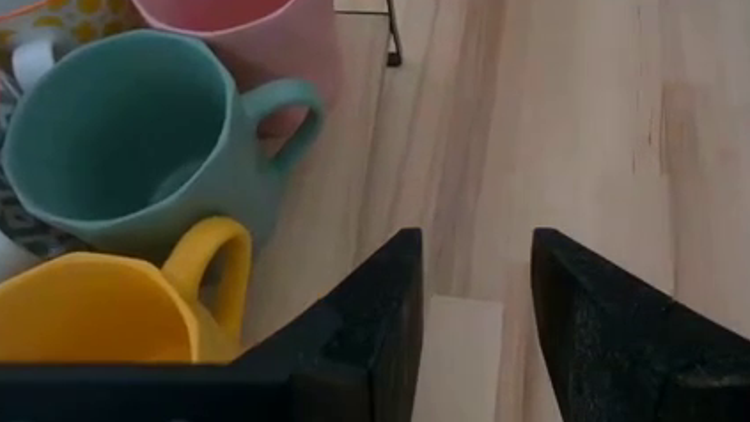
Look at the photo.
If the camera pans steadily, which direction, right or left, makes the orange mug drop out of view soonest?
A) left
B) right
B
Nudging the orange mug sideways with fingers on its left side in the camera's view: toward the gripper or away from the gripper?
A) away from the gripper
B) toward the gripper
B
